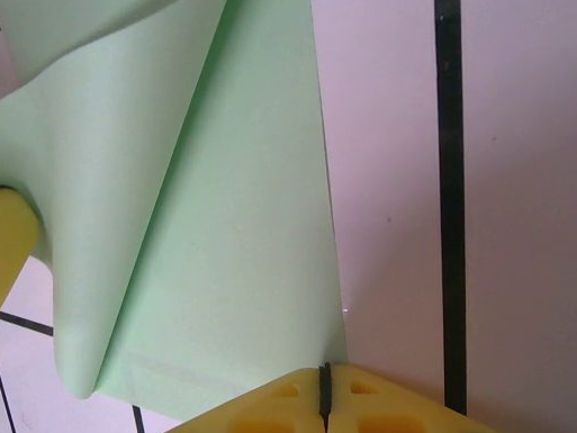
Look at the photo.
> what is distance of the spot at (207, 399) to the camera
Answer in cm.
Depth: 11.8 cm.
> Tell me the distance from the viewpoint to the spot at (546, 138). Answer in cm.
Looks like 6.1 cm.
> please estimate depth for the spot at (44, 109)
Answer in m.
Its depth is about 0.095 m.
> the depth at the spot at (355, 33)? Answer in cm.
Around 7.4 cm.
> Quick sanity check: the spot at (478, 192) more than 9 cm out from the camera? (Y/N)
N
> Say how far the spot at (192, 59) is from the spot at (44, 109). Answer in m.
I get 0.035 m.
